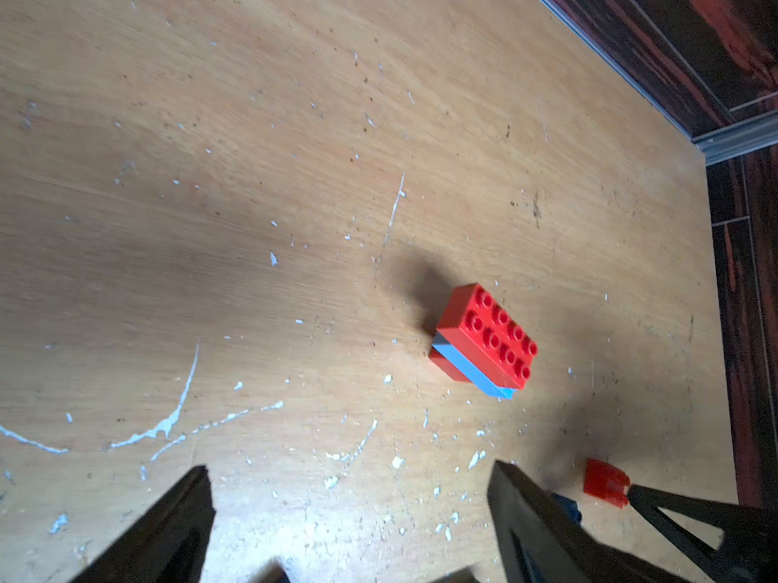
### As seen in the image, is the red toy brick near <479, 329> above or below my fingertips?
above

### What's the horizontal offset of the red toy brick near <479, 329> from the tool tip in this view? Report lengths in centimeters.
right 7.8 cm

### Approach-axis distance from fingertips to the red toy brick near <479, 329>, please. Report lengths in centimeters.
approx. 10.1 cm

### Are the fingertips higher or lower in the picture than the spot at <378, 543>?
higher

